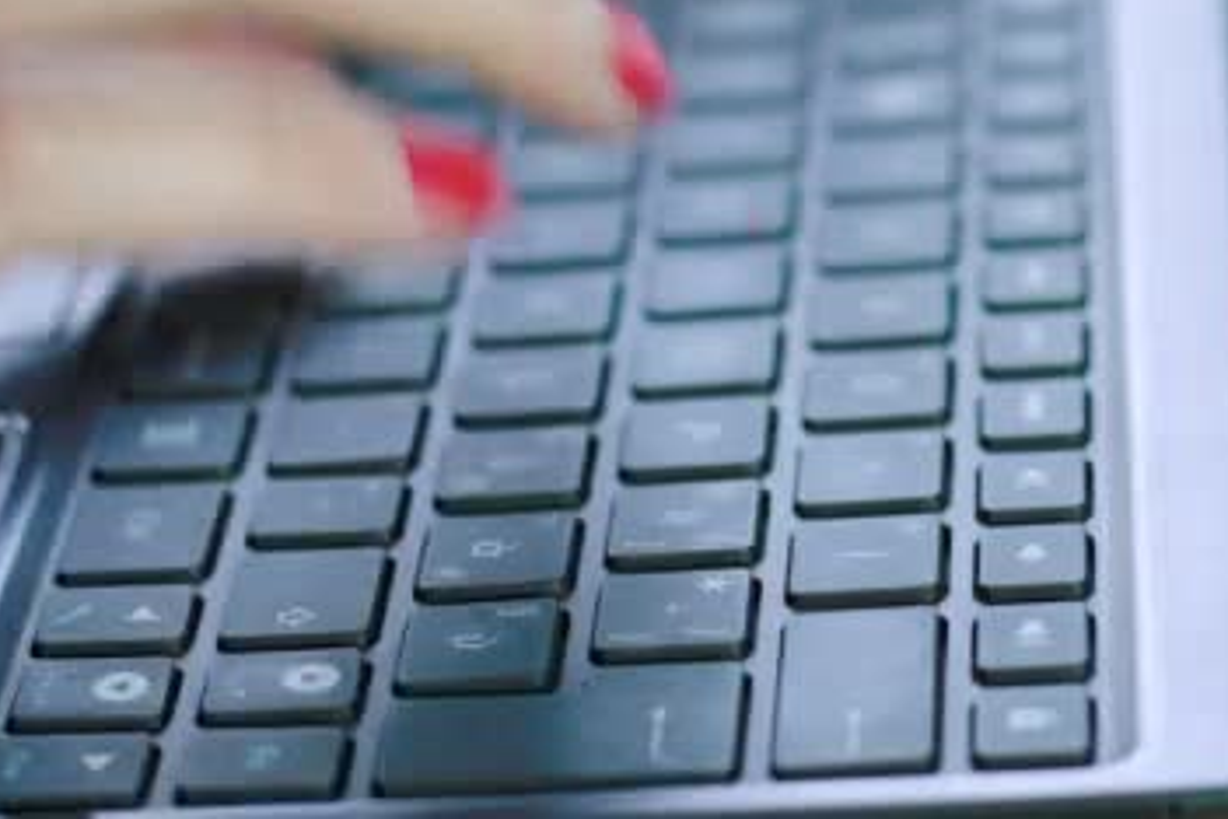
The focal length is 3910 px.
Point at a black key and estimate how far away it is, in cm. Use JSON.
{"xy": [572, 736], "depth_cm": 34.2}
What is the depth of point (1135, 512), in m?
0.364
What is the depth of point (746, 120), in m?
0.432
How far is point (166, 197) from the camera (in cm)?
33.0
